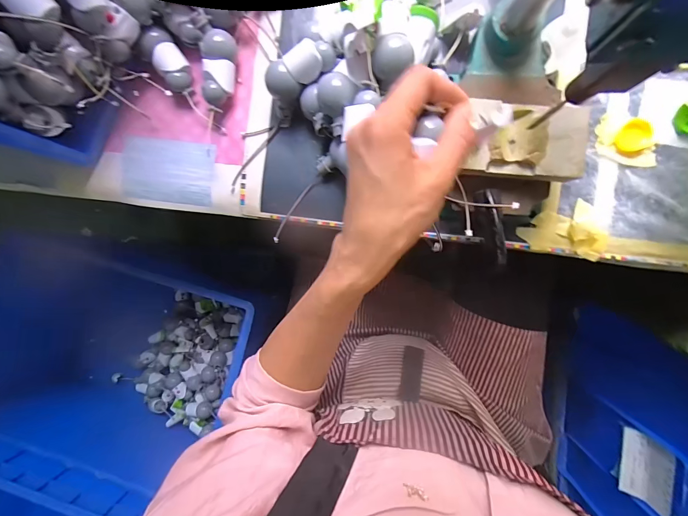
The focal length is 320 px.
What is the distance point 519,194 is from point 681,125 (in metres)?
0.17

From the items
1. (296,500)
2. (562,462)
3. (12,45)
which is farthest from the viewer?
(562,462)

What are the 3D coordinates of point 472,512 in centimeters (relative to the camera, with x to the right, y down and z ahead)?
(7.6, 15.1, 19.0)

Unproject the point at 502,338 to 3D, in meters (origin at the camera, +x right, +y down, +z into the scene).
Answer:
(0.197, 0.100, 0.399)

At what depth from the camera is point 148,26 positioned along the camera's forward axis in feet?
1.07

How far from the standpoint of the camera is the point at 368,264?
8.21 inches

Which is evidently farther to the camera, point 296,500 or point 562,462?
point 562,462

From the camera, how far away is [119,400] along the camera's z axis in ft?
2.93

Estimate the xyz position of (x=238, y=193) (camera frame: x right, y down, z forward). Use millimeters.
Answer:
(-118, -72, 359)

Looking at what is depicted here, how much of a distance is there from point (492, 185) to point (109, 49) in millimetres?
397

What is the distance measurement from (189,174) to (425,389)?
0.38m

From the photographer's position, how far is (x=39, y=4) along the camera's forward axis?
0.881 ft

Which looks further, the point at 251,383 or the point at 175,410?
the point at 175,410

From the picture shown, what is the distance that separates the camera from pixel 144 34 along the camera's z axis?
33.1 centimetres

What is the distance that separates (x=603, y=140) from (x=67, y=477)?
999mm

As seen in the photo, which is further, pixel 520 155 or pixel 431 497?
pixel 520 155

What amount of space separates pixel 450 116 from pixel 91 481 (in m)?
0.86

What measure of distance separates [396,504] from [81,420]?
0.94 meters

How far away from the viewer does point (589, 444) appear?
0.62 metres

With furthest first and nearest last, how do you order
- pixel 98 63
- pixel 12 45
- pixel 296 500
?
pixel 98 63 > pixel 12 45 > pixel 296 500

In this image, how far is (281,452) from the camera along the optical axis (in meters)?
0.25

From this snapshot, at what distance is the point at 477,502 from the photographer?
197 millimetres

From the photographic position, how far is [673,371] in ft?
1.47
